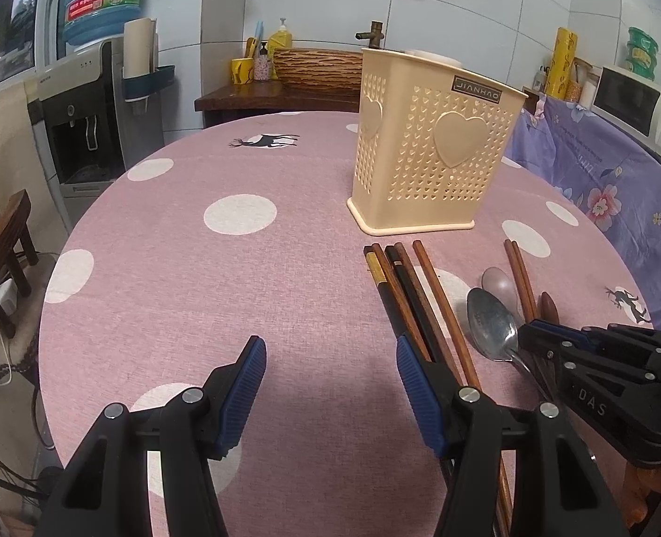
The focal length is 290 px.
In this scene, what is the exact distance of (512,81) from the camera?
0.915 metres

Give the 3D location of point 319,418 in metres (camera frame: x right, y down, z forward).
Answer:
(-0.006, 0.078, 0.135)

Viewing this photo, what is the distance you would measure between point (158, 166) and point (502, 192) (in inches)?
19.57

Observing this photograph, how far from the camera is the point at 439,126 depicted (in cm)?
18.4

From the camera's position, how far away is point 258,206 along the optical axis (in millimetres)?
268

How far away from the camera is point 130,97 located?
1.676ft

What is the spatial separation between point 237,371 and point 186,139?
0.456m

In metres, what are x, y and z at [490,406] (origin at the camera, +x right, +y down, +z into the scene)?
(0.045, 0.039, 0.066)

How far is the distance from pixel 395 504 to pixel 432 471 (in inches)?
1.07

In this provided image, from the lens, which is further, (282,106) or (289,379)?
(282,106)

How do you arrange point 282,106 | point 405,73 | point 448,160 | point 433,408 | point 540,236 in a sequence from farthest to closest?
point 282,106
point 540,236
point 448,160
point 405,73
point 433,408

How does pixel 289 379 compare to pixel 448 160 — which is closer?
pixel 289 379

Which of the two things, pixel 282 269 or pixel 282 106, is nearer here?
pixel 282 269

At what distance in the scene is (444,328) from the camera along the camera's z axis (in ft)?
0.602

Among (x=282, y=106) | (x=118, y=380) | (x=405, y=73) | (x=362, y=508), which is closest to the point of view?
(x=362, y=508)

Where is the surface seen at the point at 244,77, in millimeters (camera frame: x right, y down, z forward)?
(-321, -710, 861)

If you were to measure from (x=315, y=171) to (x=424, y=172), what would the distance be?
0.153 meters

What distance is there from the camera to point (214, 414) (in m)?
0.068

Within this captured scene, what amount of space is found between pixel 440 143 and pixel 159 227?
0.256 metres

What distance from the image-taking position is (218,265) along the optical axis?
0.207 metres

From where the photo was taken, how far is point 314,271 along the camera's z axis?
212 millimetres

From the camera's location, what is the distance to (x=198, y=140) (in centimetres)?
39.7

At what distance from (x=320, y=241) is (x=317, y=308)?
0.229 feet
